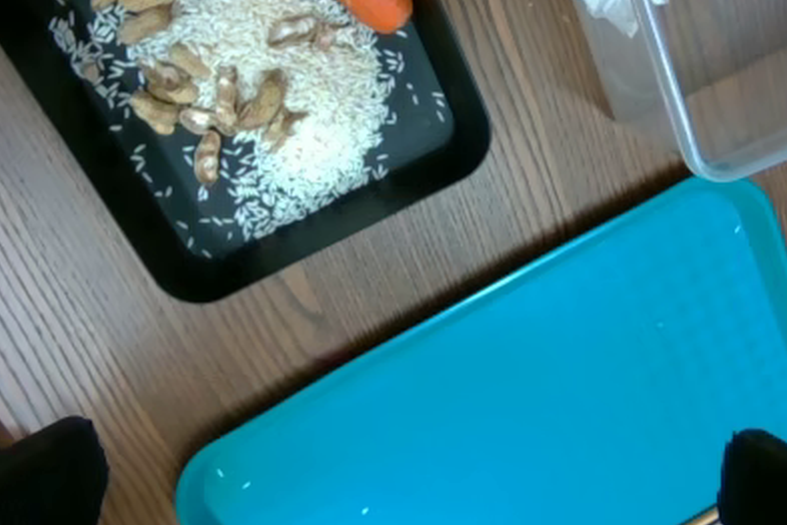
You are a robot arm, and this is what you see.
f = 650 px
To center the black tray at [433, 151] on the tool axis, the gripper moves 1.0 centimetres to the right and 5.2 centimetres down.
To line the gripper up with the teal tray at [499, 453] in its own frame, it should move 5.6 centimetres to the right and 25.5 centimetres down.
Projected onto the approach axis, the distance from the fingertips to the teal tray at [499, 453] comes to 25.0 centimetres.
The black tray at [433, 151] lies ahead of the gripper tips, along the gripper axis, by 27.6 centimetres.
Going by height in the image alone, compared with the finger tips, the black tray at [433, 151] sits higher.
